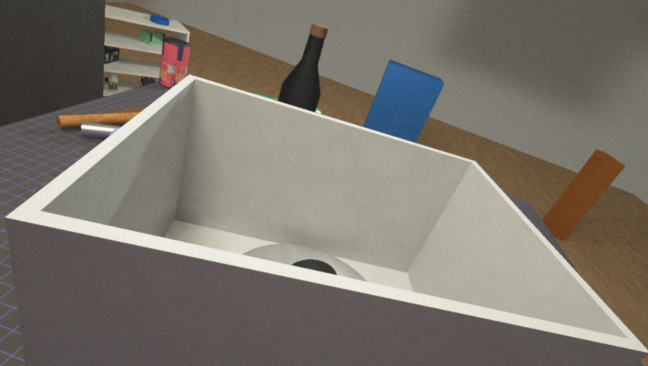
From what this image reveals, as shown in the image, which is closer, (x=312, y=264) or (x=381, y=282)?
(x=312, y=264)

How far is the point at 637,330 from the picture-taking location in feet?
6.843

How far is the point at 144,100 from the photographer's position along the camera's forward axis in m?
0.849

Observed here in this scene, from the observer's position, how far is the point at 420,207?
1.736 feet

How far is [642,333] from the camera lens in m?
2.076

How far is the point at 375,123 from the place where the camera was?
263.0 cm

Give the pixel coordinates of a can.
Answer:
[173,62]

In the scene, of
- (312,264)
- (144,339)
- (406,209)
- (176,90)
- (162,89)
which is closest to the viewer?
(144,339)

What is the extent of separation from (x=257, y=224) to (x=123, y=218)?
9.45 inches

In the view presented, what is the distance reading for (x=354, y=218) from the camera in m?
0.536

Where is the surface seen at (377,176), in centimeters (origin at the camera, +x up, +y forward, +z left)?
(0.9, 50.1, -7.7)

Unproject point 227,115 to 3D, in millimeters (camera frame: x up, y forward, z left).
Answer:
(86, 449, 121)

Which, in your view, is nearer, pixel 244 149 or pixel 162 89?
pixel 244 149

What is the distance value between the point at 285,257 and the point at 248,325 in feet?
0.972

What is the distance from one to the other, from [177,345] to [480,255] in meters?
0.348

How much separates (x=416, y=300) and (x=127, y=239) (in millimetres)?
166

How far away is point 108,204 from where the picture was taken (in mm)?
267

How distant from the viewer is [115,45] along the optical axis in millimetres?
1792
